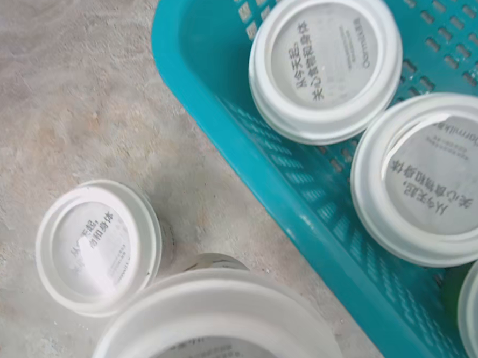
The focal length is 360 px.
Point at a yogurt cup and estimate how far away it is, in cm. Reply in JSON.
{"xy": [325, 61], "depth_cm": 17.4}
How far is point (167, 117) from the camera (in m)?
0.279
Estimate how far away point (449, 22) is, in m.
0.233
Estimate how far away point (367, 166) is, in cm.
16.6
